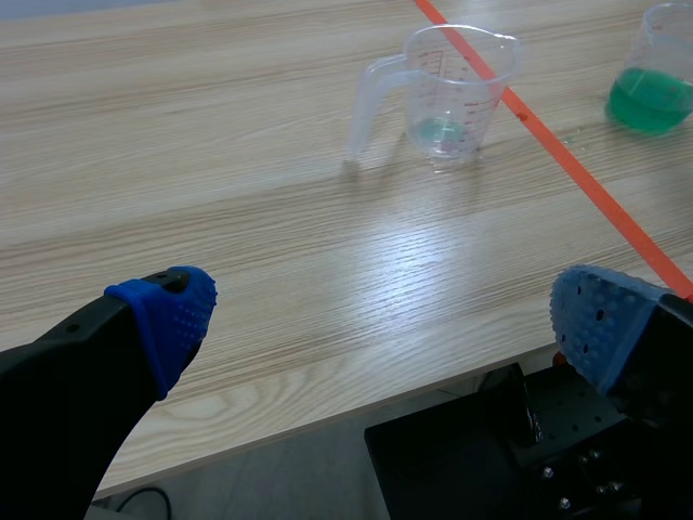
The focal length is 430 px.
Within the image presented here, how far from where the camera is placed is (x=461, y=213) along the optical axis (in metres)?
0.357

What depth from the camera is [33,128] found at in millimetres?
411

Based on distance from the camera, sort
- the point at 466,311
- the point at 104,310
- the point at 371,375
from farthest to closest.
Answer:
the point at 466,311, the point at 371,375, the point at 104,310

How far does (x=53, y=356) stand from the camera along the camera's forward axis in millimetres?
68

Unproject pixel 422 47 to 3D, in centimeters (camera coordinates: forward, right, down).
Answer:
(37.2, 6.4, -19.4)

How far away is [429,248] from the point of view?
33.6 centimetres

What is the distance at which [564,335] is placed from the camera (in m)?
0.107

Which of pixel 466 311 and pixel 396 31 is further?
pixel 396 31

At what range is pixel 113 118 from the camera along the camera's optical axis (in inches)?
16.59

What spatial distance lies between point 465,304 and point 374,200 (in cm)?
11.9

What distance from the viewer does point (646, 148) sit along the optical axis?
409 mm

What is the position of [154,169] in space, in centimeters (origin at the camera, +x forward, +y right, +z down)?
(38.1, -17.6, -8.9)

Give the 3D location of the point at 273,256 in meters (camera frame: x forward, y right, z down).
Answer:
(0.329, -0.059, -0.009)

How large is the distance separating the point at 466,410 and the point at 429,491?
0.097 metres

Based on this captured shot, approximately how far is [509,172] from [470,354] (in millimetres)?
188

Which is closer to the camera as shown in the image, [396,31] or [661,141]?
[661,141]

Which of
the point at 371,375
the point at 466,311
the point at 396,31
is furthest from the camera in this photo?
the point at 396,31

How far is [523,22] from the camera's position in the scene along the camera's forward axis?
553 millimetres

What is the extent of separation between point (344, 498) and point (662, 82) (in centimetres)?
83.1

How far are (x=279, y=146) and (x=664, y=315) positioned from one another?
367 mm

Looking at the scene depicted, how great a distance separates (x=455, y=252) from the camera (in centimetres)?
33.4

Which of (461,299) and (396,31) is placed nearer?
(461,299)

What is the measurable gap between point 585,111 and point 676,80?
7.9 cm
